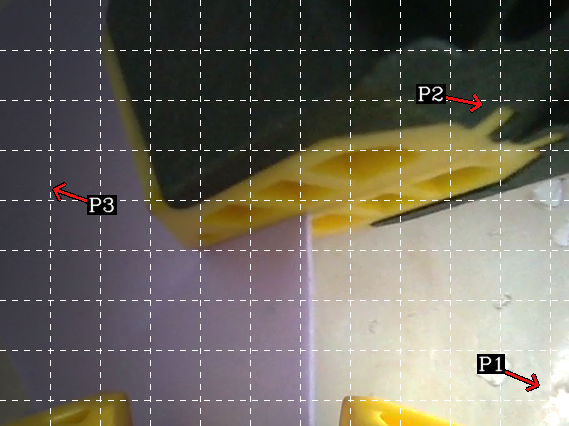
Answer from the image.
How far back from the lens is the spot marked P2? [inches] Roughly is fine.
about 2 inches

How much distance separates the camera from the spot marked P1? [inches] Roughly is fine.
about 4 inches

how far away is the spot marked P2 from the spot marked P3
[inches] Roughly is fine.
about 4 inches

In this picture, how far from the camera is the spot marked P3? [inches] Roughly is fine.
about 5 inches

